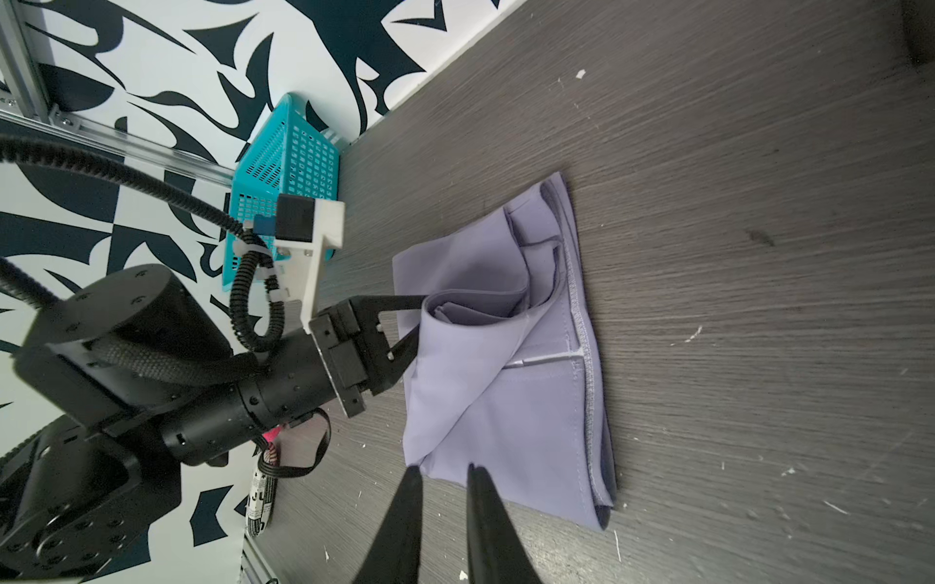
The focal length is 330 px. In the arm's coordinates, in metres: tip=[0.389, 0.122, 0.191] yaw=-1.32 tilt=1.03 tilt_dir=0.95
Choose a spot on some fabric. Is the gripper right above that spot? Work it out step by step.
Fabric: at (504, 388)
Going straight down, the gripper lands at: (644, 426)
Offset right in the image ≈ -0.101 m
Offset up in the image ≈ 0.023 m
Image right, in the arm's axes = (cos(yaw), sin(yaw)) = (cos(-1.32), sin(-1.32)) = (0.248, -0.969)
Image up, in the arm's axes = (-sin(yaw), cos(yaw)) = (0.969, 0.248)
Move = offset right * image right + offset up * image up = -0.101 * (0.248, -0.969) + 0.023 * (0.969, 0.248) = (-0.003, 0.104) m
Goal = tip + move = (0.389, 0.122) + (-0.003, 0.104) = (0.386, 0.226) m
Length of the move = sqrt((-0.003)^2 + 0.104^2) = 0.104 m
Lined up (within 0.02 m)? 0.104 >= 0.02, so no
